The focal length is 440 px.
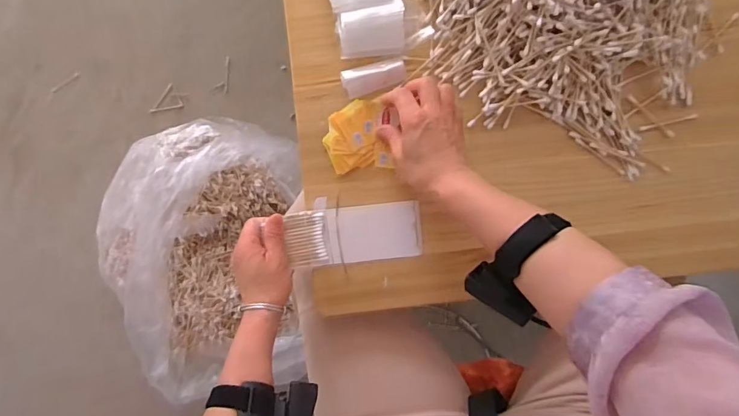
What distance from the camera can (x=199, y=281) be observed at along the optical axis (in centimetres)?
81.3

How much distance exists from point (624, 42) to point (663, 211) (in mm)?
185

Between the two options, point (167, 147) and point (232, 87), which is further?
point (232, 87)

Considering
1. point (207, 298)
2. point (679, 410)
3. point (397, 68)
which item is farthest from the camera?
point (207, 298)

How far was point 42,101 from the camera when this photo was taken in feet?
2.937

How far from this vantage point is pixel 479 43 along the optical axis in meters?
0.480

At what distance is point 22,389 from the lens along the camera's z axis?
102.3 centimetres

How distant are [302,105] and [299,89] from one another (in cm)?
1.7

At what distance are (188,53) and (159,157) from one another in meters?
0.264

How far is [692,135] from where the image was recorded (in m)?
0.489

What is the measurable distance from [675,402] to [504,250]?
0.507 feet

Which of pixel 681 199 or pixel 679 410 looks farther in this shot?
pixel 681 199

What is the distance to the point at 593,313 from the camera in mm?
317

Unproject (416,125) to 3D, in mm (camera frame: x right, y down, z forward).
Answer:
(44, -77, 431)

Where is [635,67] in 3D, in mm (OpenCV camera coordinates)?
(281, -148, 492)

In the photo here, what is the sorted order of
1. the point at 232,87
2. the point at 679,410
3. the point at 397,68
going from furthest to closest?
the point at 232,87, the point at 397,68, the point at 679,410

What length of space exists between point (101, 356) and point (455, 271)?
917 mm

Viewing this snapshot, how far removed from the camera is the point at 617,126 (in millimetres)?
490

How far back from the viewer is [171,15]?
96.0cm

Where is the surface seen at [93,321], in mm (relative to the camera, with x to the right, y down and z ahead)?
(-626, 257, 964)

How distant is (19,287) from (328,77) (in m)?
0.935

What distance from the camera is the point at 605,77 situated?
485 mm

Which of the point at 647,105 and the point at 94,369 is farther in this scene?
the point at 94,369
